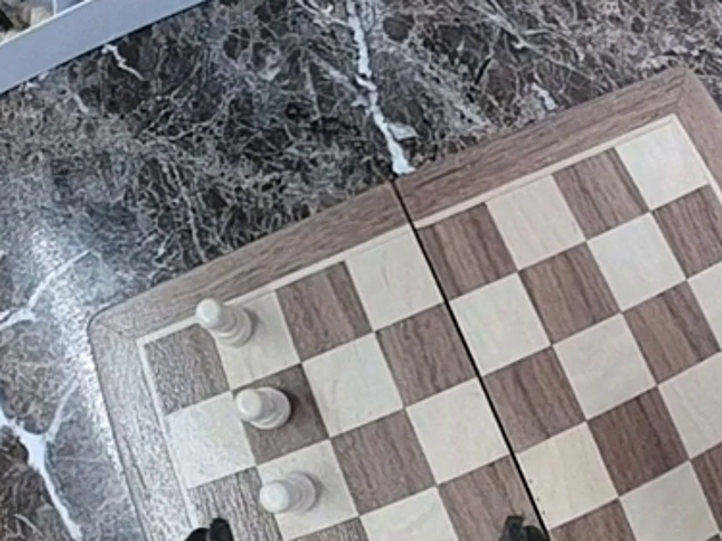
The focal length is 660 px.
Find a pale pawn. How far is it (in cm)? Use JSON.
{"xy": [230, 324], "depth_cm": 24.7}
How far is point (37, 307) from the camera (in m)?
0.30
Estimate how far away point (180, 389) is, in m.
0.25
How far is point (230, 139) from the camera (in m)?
0.31
